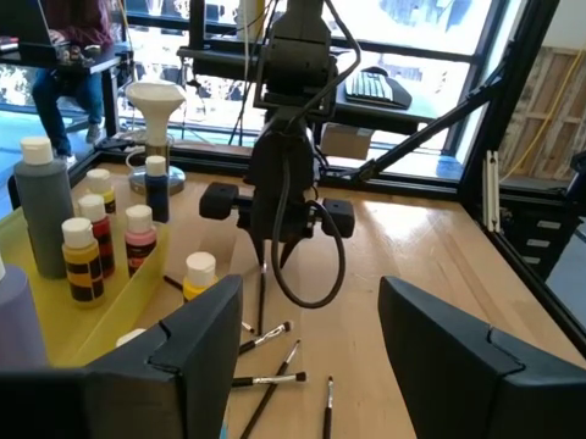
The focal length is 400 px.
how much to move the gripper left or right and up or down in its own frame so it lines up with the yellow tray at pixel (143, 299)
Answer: The gripper should go 6.0 in to the left and 6.7 in down.
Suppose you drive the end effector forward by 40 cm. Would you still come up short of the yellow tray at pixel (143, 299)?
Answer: No
